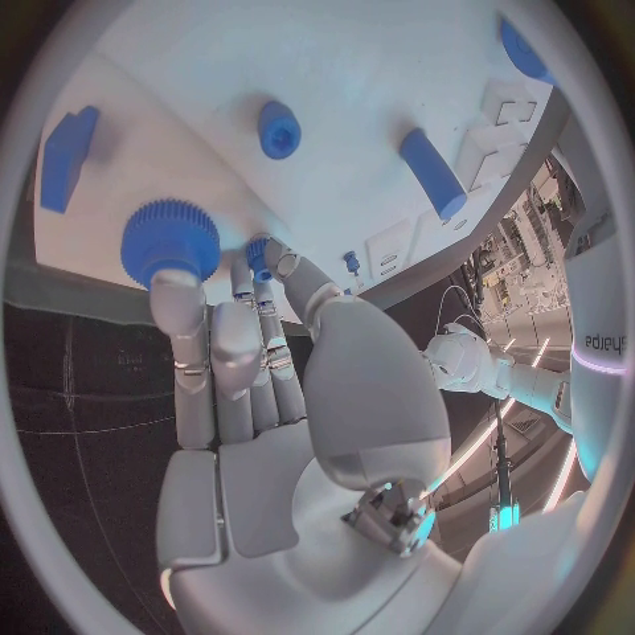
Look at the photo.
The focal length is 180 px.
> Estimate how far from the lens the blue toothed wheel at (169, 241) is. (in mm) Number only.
70
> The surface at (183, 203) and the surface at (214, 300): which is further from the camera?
surface at (214, 300)
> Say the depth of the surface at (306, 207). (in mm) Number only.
95
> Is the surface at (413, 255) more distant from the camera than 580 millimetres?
No.
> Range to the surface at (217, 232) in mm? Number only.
95
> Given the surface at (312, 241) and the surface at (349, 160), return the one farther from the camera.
surface at (312, 241)
